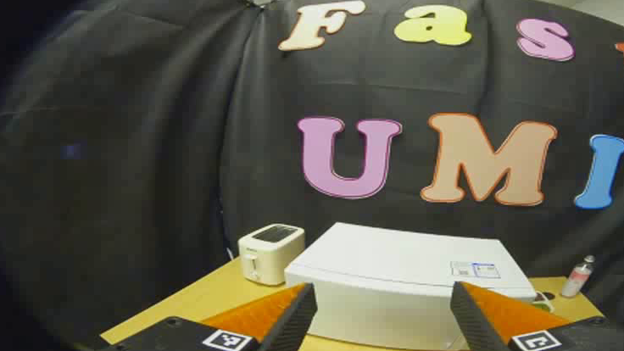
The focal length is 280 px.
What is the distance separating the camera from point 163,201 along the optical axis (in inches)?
30.11

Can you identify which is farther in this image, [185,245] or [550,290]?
[185,245]

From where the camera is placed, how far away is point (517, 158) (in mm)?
569

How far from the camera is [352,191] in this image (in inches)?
31.70

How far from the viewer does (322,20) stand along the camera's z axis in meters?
0.79

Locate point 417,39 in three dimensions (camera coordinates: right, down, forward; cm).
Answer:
(27.6, -45.5, 65.1)

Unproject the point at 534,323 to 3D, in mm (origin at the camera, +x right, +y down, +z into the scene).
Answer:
(81, 67, 63)

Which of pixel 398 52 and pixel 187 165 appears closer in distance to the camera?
pixel 398 52

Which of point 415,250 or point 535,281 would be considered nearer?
point 415,250

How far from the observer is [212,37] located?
806 mm

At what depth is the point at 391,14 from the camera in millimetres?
673

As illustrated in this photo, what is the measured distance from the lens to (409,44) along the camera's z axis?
2.174 feet

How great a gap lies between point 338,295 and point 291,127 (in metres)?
0.62

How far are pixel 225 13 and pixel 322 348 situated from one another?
46.78 inches

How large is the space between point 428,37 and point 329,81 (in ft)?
1.10

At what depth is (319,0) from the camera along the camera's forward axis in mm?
779

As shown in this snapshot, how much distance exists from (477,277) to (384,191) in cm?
42.4
